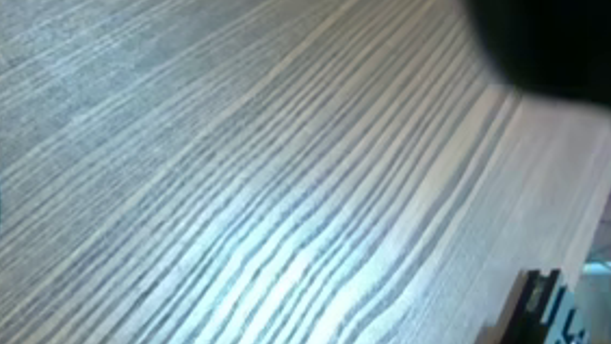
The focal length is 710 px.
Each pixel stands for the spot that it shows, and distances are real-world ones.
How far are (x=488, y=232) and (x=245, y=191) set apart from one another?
208 mm

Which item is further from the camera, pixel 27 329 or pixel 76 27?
pixel 76 27

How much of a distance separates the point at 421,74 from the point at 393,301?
0.429ft

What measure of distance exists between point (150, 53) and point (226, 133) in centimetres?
4.6

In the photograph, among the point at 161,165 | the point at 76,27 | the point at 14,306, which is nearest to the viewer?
the point at 14,306

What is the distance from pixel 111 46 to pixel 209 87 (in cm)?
4.7

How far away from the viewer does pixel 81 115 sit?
0.233m

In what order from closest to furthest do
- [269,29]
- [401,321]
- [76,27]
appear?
1. [76,27]
2. [269,29]
3. [401,321]

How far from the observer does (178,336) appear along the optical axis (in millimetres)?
251

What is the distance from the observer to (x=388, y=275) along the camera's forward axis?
1.173 feet

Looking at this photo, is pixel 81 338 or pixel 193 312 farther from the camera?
pixel 193 312

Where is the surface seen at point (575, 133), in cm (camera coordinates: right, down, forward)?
(20.4, -2.9, 57.2)

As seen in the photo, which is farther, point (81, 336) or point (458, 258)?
point (458, 258)

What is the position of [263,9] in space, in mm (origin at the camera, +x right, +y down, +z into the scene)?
(-20, -71, 312)

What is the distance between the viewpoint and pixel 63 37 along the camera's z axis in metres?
0.232

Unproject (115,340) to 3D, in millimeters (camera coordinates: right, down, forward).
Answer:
(-64, 57, 230)

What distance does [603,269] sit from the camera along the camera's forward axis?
7.389 ft

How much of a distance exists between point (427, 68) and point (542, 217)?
0.522 ft

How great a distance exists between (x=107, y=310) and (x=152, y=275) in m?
0.023

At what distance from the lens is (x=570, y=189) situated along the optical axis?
0.550 metres

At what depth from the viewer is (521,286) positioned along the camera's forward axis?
46.7cm

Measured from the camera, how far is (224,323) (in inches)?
10.58

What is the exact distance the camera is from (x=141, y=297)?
24.1 centimetres
